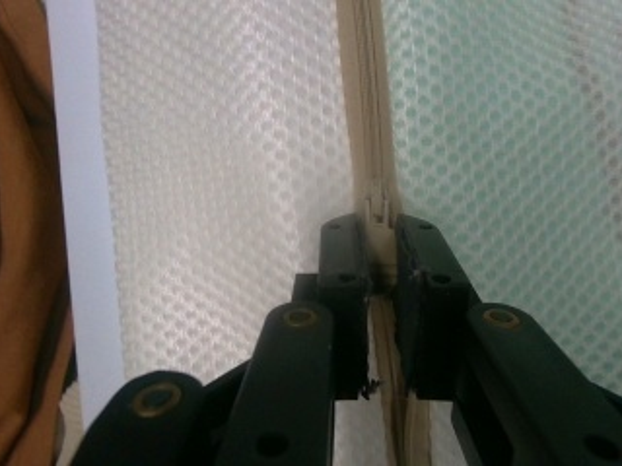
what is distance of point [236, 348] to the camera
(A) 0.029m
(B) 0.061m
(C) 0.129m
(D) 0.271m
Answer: C
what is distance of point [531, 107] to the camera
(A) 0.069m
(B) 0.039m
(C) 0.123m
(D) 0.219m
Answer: C
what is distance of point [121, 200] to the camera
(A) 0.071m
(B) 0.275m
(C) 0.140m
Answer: C
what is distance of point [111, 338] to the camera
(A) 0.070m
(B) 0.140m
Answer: B
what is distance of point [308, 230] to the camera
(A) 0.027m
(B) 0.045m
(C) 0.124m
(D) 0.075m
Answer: C
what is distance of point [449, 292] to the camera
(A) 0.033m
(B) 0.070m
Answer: B
